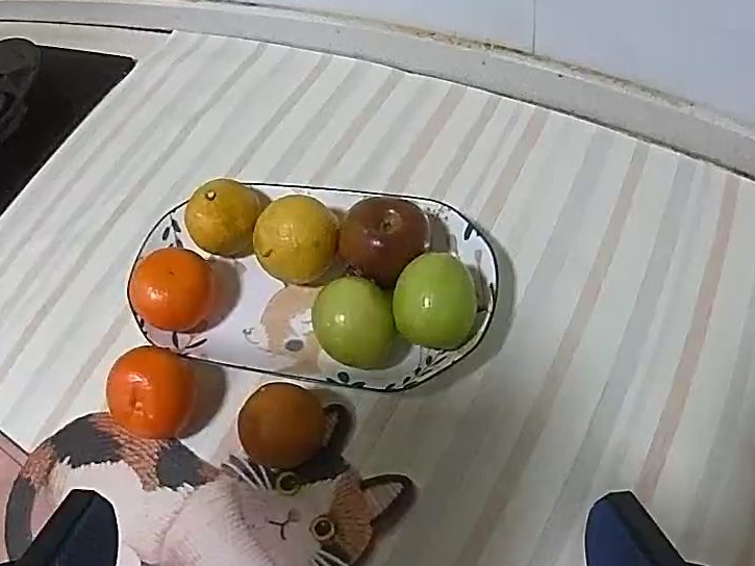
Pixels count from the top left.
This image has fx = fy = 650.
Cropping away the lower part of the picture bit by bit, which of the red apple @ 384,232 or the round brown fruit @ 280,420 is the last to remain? the red apple
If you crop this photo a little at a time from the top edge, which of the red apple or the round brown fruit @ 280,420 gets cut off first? the red apple
